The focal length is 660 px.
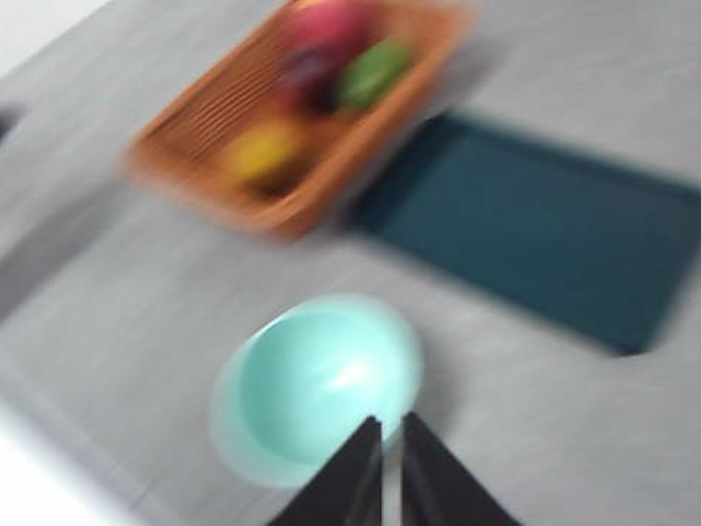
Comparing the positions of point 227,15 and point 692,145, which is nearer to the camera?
point 692,145

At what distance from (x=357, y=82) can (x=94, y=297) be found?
29.1 cm

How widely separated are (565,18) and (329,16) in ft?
0.80

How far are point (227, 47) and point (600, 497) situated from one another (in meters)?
0.61

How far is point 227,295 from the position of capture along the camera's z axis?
54.0 cm

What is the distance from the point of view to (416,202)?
1.817 ft

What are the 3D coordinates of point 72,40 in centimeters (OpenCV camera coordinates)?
(-34.0, -27.3, 83.9)

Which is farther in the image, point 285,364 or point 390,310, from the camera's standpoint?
point 390,310

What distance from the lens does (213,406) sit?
48.0cm

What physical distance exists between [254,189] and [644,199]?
12.46 inches

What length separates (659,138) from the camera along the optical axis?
0.55m

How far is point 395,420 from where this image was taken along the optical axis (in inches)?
17.00

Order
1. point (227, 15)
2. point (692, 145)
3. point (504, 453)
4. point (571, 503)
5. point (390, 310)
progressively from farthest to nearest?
point (227, 15) > point (692, 145) > point (390, 310) > point (504, 453) > point (571, 503)

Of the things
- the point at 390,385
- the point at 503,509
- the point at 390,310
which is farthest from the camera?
the point at 390,310

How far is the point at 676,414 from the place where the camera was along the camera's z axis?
0.40 meters

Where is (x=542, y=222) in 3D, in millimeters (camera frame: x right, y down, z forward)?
(151, -32, 512)

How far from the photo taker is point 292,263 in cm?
54.7

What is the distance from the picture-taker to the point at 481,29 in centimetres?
68.7

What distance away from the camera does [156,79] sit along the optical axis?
0.75m

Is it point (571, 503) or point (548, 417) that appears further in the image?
point (548, 417)

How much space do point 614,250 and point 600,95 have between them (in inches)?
7.17

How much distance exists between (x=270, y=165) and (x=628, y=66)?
34.5cm

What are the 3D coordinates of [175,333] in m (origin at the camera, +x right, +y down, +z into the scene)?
(-0.137, 0.056, 0.528)
